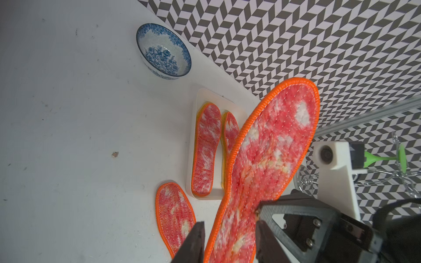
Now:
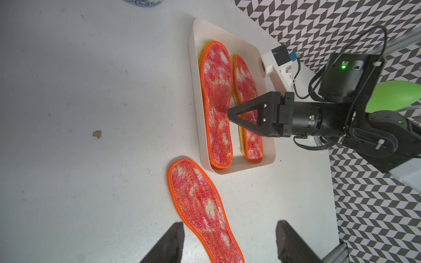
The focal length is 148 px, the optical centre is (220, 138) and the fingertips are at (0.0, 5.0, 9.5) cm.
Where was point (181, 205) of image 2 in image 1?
[161, 219]
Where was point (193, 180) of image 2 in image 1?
[176, 201]
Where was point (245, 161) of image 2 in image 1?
[222, 193]
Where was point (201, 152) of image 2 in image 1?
[186, 180]
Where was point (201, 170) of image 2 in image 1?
[184, 194]
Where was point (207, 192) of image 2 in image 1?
[185, 214]
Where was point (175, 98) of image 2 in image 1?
[175, 136]
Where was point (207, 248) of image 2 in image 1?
out of view
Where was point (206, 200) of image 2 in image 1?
[183, 220]
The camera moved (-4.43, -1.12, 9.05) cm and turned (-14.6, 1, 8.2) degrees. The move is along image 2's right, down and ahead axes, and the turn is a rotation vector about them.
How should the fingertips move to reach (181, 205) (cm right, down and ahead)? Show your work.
Same point in image 1: (161, 219)
Lens distortion: small
Without the rotation = (161, 219) rotated by (14.6, -1, -8.2) degrees = (173, 182)
Parallax in y = 182 − 205 = -23 px
Pixels from centre = 182 − 138 = 44 px
Depth = (focal length × move down − pixels from centre × move ahead) ÷ parallax = (148 × (-1.12) − 44 × 9.05) ÷ (-23) = (-165.76 − 398.2) ÷ (-23) = -563.96 ÷ (-23) = 24.5 cm
Right of the camera ≈ -6.6 cm
Down from the camera ≈ 10.4 cm
Offset = (right, down, depth) − fingertips = (-6.6, 10.4, 24.5) − (0.0, 5.0, 9.5) = (-6.6, 5.4, 15.0) cm
Between the fingers? no
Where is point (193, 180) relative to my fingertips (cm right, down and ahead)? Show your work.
Same point in image 1: (176, 201)
Lens distortion: small, but non-square pixels can throw off triangulation
Estimated depth ≈ 26.9 cm
Right of the camera ≈ -4.8 cm
Down from the camera ≈ 7.3 cm
Offset = (right, down, depth) − fingertips = (-4.8, 7.3, 26.9) − (0.0, 5.0, 9.5) = (-4.8, 2.3, 17.4) cm
Between the fingers? no
